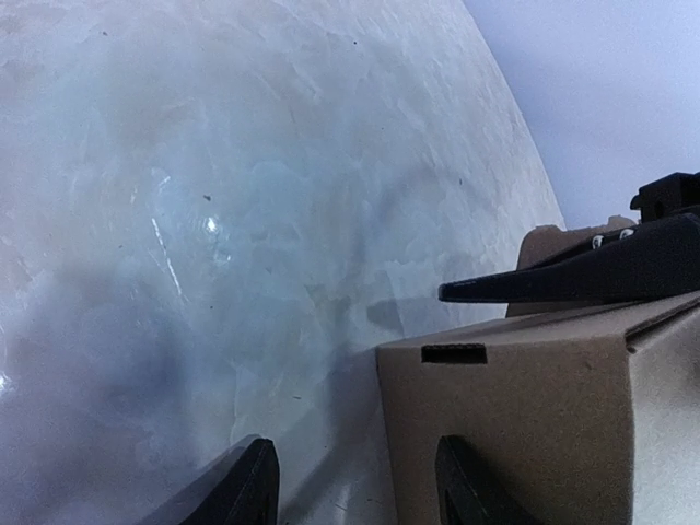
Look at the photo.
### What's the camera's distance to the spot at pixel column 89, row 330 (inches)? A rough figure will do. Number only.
3

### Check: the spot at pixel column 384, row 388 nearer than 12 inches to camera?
Yep.

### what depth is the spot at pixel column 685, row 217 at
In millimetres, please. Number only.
76

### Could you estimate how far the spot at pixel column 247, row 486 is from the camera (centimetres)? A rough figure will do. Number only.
7

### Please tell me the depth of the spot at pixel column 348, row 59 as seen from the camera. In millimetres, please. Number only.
172

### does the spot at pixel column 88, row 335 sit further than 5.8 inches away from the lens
Nope.

